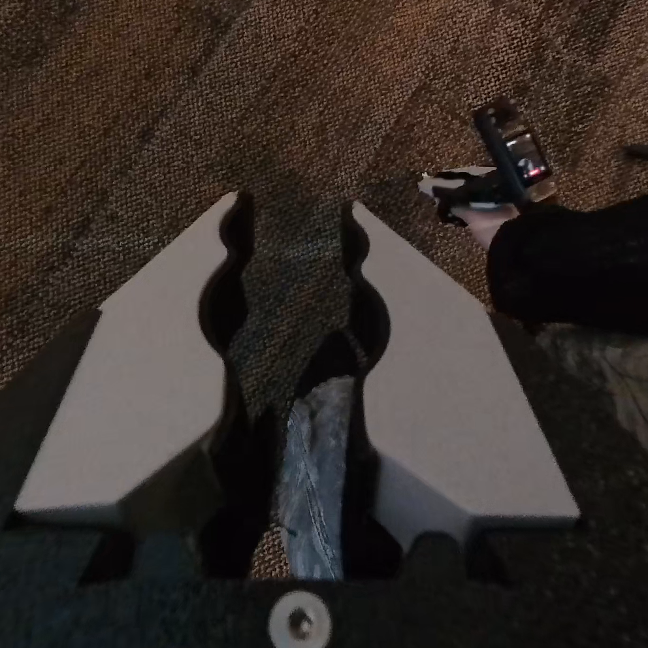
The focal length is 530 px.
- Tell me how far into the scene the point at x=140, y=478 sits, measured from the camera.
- 6.8 centimeters
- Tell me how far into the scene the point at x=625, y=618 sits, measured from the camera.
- 6.0 centimeters
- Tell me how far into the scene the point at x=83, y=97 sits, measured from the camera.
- 63.0 centimeters
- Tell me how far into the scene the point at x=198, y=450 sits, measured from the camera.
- 7.2 centimeters
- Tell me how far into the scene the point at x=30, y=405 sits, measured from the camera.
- 7.6 centimeters
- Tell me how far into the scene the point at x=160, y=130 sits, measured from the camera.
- 64.3 centimeters
